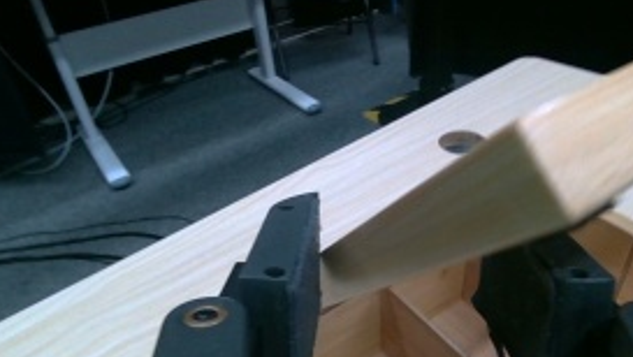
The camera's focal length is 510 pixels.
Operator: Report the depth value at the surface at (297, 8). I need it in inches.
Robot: 107.1 inches
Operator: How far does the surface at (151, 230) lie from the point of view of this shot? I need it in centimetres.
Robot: 149.0 centimetres
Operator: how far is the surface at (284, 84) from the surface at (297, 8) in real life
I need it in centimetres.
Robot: 77.0 centimetres
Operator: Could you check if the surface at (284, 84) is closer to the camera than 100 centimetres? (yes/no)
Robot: No
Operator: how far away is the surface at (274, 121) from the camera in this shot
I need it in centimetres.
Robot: 197.1 centimetres
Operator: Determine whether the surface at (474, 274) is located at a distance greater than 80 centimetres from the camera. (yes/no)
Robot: No
